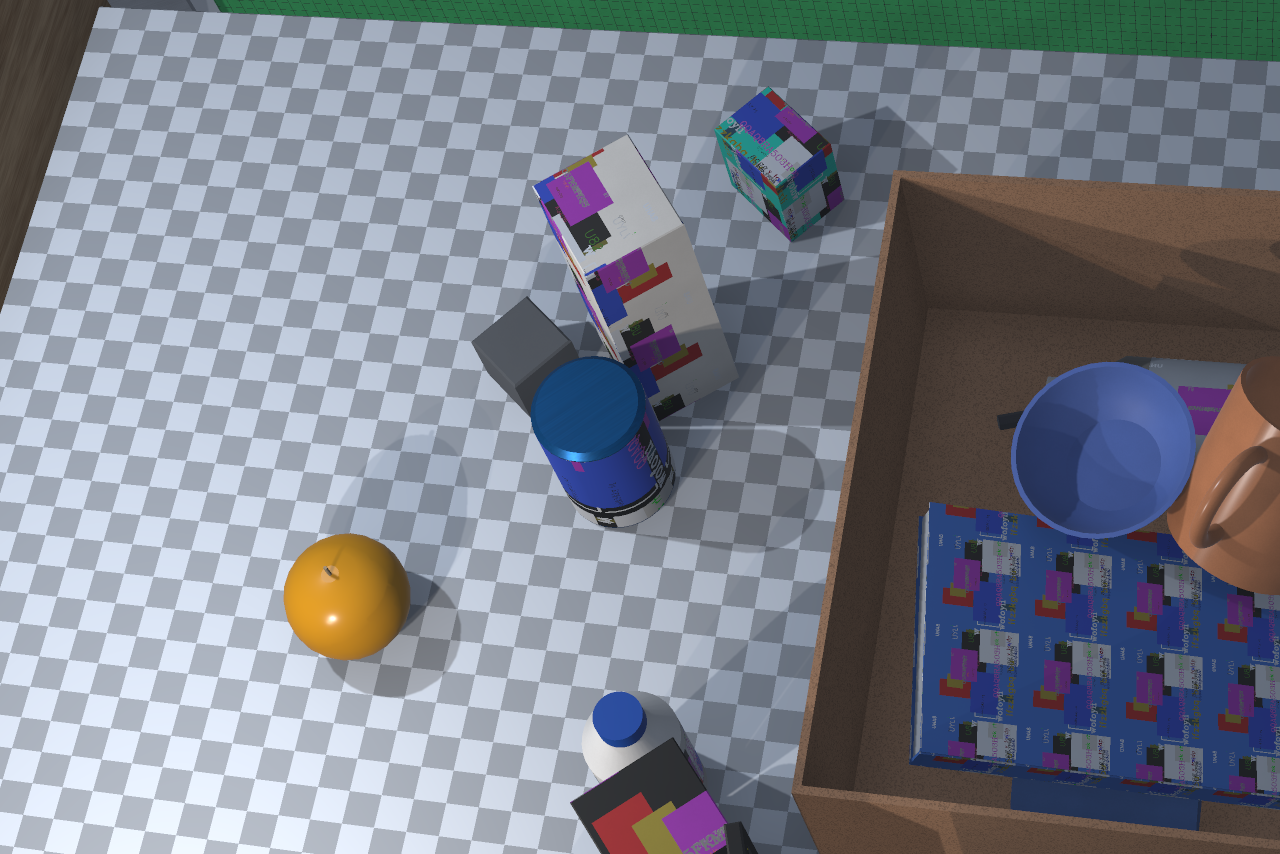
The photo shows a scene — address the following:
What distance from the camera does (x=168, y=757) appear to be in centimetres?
172.8

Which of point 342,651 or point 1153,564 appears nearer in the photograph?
point 1153,564

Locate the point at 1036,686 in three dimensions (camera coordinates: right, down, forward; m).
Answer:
(0.225, 0.147, 1.498)

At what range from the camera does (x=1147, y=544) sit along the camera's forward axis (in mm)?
1544

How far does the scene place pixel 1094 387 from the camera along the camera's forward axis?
1554 mm

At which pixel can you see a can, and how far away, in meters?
[603, 441], 1.642 meters

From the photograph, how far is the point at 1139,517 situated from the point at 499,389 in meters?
0.480

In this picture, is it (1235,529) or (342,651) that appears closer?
(1235,529)

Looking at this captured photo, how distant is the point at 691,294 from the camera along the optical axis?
65.23 inches

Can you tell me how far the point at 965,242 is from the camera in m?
1.671

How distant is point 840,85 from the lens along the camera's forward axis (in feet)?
6.085

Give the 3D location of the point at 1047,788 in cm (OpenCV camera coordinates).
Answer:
(23.5, 20.9, 152.8)

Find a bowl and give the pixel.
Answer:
(1103,450)

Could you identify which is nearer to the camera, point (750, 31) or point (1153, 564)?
point (1153, 564)

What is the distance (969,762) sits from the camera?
4.859 feet

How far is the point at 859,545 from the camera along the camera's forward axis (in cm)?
157.5

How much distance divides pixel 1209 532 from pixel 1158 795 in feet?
0.530

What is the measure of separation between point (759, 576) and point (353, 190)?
434 mm

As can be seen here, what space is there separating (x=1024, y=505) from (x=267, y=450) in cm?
51.9
